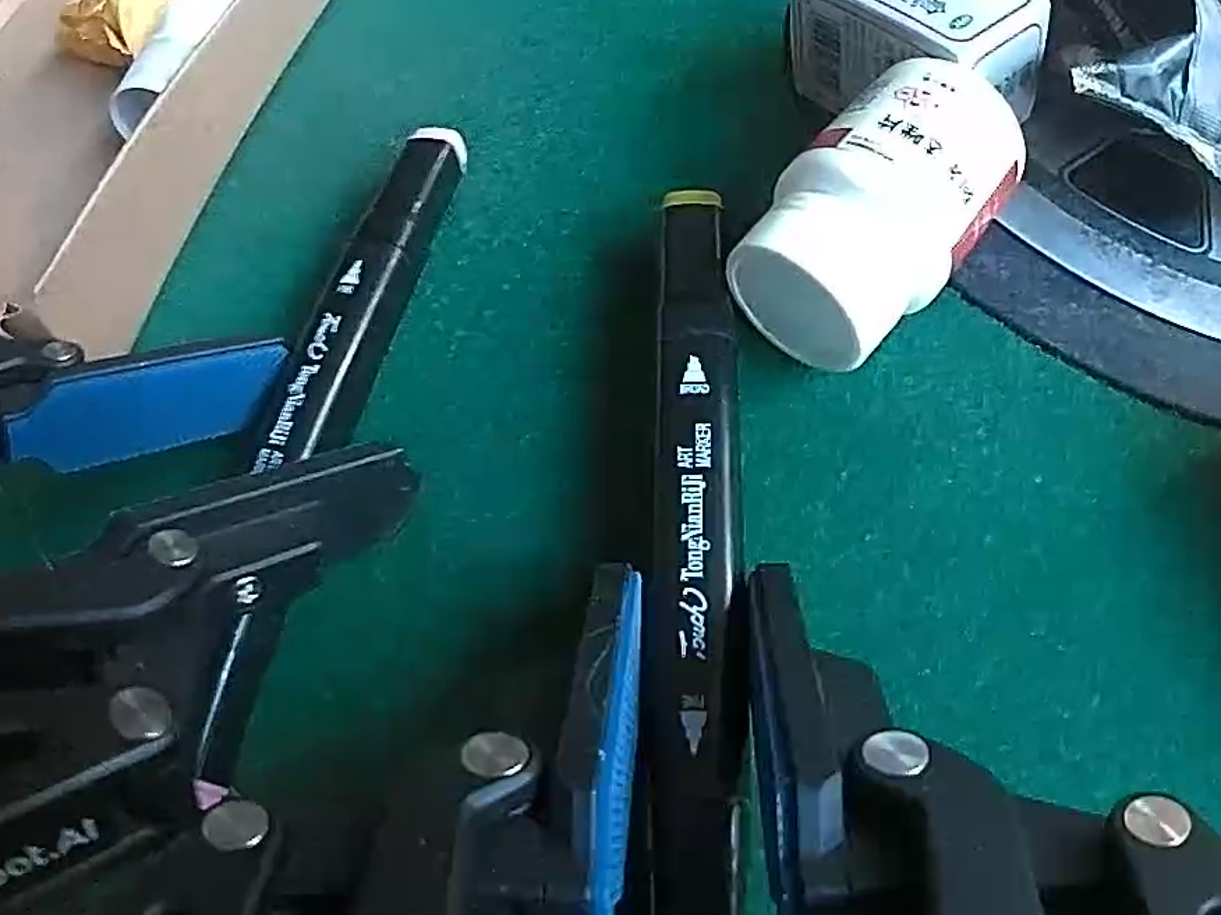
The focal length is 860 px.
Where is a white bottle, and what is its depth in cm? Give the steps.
Pixel: (884, 205)
Opposite edges: (811, 143), (948, 280)
Size in pixels = √((948 − 811)² + (280 − 143)²) = 194 px
True size ≈ 3.2 cm
Depth = focal length × true size ÷ size in pixels = 860 × 3.2 ÷ 194 = 14.2 cm
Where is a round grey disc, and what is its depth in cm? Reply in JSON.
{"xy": [1163, 288], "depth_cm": 15.7}
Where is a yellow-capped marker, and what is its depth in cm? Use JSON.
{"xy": [699, 539], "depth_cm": 12.1}
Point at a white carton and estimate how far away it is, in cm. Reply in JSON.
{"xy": [912, 10], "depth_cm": 15.5}
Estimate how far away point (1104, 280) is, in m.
0.159
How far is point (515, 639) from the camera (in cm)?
13.1
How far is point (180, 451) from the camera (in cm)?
15.3
